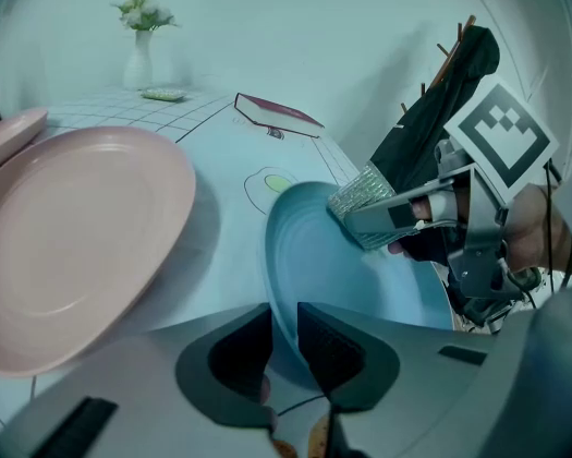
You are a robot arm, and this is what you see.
How distant is pixel (418,159) from pixel (370,275)? I need it in inches. Just the number.
Answer:
24.9
Between pixel (370,275) and pixel (292,308), which is nearer the lens?
Answer:
pixel (292,308)
What is the true 3D distance from pixel (153,262) to pixel (424,214)? I need it in inches. Just the number.
Answer:
7.4
How far does pixel (336,264) lie from the point of view of this shot? I need it in inches. Just the number.
Answer:
6.1
Report the depth value at pixel (366,146). I need it in inches. Just the number.
Answer:
32.5
What depth does the camera see pixel (418,159) at? I need it in inches. Just the number.
Answer:
19.9
